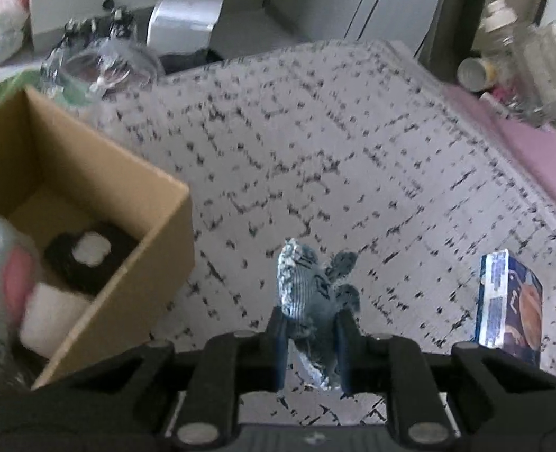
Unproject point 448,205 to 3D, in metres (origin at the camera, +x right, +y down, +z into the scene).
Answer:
(0.168, -0.021, 0.363)

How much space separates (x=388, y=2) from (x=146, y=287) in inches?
45.11

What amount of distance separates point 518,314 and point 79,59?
1076 mm

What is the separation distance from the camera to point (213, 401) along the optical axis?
0.070 metres

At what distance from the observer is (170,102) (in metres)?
0.350

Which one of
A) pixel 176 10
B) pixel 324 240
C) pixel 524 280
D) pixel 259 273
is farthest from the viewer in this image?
pixel 176 10

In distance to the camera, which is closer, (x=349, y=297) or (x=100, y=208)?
(x=349, y=297)

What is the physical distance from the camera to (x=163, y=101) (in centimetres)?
34.9

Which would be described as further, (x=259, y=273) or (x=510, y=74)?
(x=510, y=74)

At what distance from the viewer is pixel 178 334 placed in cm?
24.8

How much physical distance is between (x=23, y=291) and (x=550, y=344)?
16.80 inches

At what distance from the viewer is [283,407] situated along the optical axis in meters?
0.233

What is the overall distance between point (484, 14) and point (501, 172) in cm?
32.2

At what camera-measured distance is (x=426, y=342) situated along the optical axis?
0.279 meters

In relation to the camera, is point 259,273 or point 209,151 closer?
point 259,273

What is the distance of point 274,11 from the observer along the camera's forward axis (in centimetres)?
140.1

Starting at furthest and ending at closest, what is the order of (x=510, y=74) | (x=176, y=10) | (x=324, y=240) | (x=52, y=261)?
(x=176, y=10)
(x=510, y=74)
(x=324, y=240)
(x=52, y=261)

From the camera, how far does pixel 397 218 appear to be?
13.50 inches

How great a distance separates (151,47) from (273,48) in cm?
44.0

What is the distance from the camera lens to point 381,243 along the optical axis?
0.326 metres

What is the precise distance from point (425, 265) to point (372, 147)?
0.133m

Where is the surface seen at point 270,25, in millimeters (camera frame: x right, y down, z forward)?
(-43, -768, 1374)

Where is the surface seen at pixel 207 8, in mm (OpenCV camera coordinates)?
(-233, -676, 1084)
